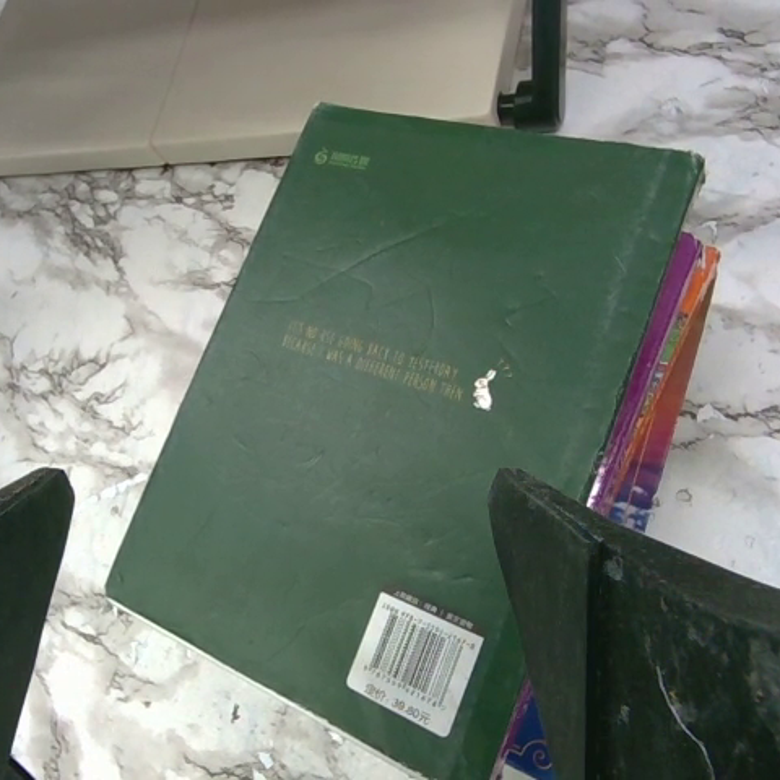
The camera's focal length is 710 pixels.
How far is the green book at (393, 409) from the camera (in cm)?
25.0
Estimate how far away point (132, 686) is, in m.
0.376
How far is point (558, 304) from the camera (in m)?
0.233
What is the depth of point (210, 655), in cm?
24.3
